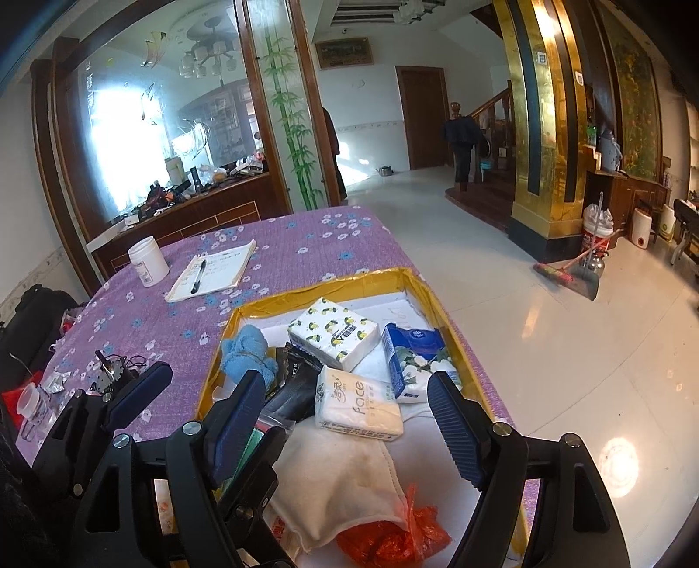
Operator: What's the 3D distance the purple floral tablecloth at x=305, y=244 to the lemon-print tissue pack at x=333, y=332, in inches? No need to be exact.
Robot: 14 inches
Operator: which one is more distant the pen at x=198, y=279 or the lemon-print tissue pack at x=333, y=332
Robot: the pen
Operator: Between point x=395, y=182 and the tiled floor at x=545, y=349, which is at greater depth?
Robot: point x=395, y=182
Operator: Which is closer to where the photo was taken from, the blue tissue pack at x=416, y=355 or the shallow yellow-rimmed box at x=323, y=288?
Robot: the blue tissue pack
Operator: Estimate depth: the purple floral tablecloth at x=305, y=244. Use inches. No need to be exact.
Robot: 22 inches
Operator: farther from camera: the white jar at x=147, y=261 or the blue towel at x=247, y=355?
Robot: the white jar
